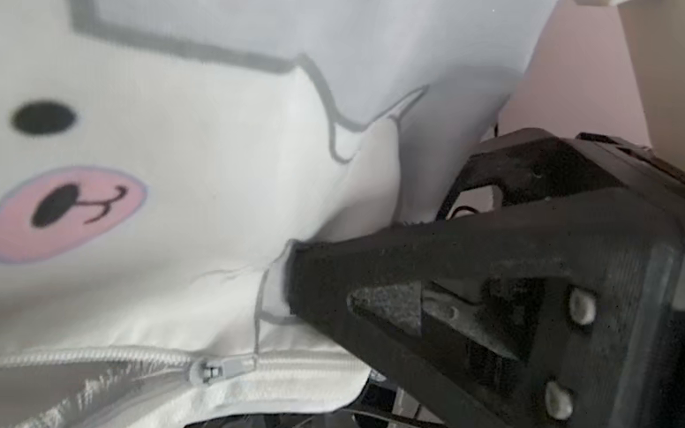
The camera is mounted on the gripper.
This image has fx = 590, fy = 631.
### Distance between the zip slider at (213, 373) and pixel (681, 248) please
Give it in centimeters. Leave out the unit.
9.8

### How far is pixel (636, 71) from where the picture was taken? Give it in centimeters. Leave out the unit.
16.2

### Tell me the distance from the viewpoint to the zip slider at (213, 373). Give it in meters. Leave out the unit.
0.140

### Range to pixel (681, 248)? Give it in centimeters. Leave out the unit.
11.6

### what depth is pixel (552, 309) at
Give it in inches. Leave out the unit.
5.0

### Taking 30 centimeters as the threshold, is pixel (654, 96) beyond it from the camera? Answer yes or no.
No

